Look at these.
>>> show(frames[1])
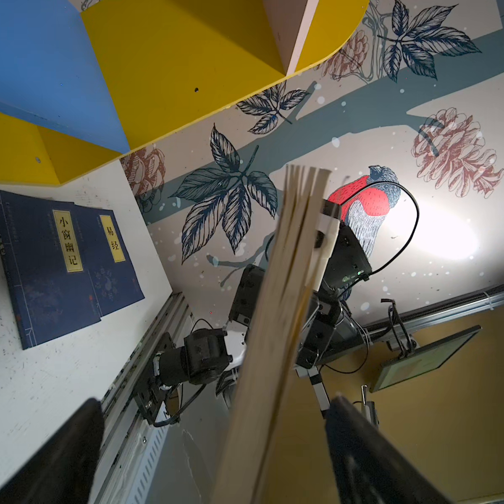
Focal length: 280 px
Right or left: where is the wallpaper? right
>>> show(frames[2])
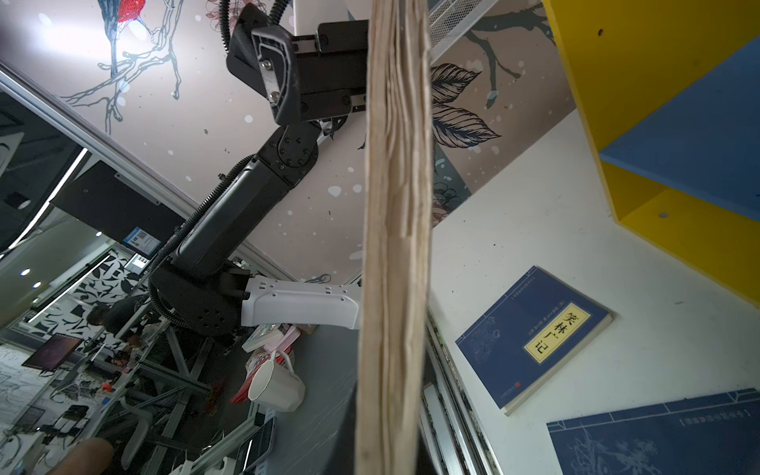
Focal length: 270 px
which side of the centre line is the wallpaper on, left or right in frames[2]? left
